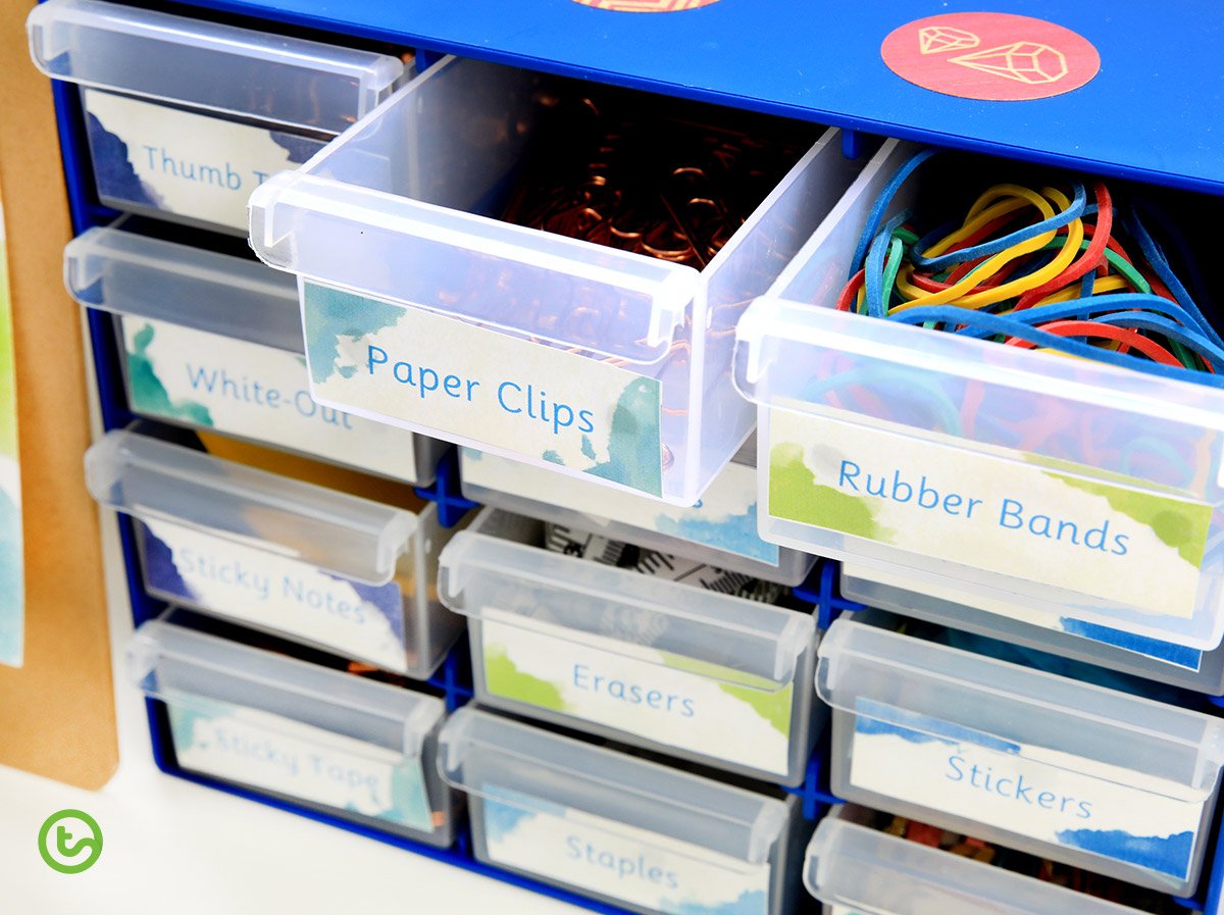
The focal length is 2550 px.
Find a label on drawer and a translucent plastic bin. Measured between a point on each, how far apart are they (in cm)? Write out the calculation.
Label on drawer: at (989, 511), depth: about 55.2 cm
Translucent plastic bin: at (520, 293), depth: about 56.2 cm
Offset across the image: about 11.3 cm
Depth offset = 56.2 - 55.2 = 1.0 cm
Straight-line distance = sqrt(offset across the image^2 + depth offset^2) = sqrt(11.3^2 + 1.0^2) = 11.3 cm
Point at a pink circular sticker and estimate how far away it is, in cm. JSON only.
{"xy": [990, 56], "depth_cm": 60.9}
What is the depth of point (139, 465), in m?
0.725
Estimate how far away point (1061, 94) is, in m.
0.589
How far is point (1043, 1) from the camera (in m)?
0.641
